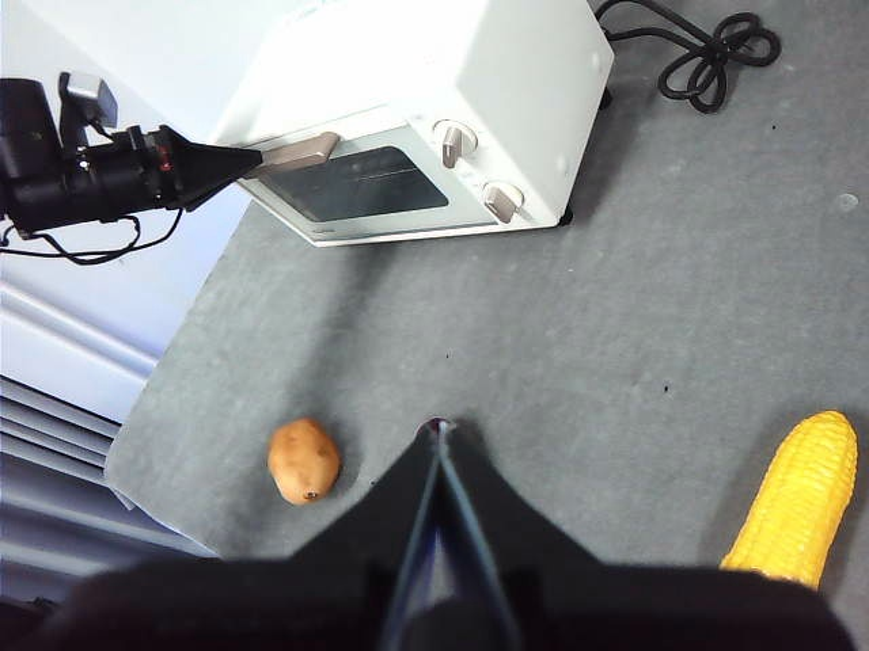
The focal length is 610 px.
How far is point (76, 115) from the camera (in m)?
0.49
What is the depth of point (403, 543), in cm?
8.3
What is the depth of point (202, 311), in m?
0.94
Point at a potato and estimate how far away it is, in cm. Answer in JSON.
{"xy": [303, 453], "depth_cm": 57.3}
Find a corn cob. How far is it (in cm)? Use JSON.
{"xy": [785, 536], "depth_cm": 32.4}
